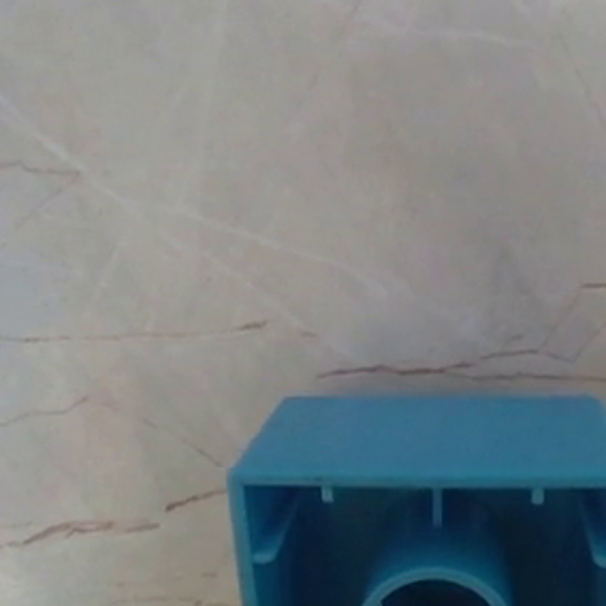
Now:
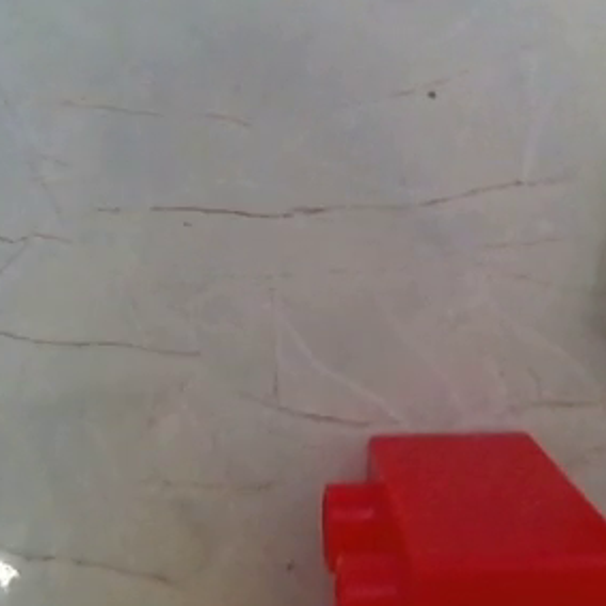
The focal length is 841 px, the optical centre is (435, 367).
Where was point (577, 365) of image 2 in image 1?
out of view
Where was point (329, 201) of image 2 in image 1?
out of view
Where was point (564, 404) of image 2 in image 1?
out of view
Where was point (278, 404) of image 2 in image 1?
out of view
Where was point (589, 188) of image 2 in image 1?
out of view
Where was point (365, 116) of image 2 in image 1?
out of view
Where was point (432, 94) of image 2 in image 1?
out of view
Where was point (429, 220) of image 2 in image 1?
out of view
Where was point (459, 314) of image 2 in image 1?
out of view
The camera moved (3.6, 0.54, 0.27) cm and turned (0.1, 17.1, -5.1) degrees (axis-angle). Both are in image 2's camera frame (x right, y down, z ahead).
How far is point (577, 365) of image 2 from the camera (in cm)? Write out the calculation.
Match in image 1: out of view, so can't triangulate
Depth ≈ 9.8 cm
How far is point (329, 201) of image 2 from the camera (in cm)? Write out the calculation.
Match in image 1: out of view, so can't triangulate
Depth ≈ 8.8 cm
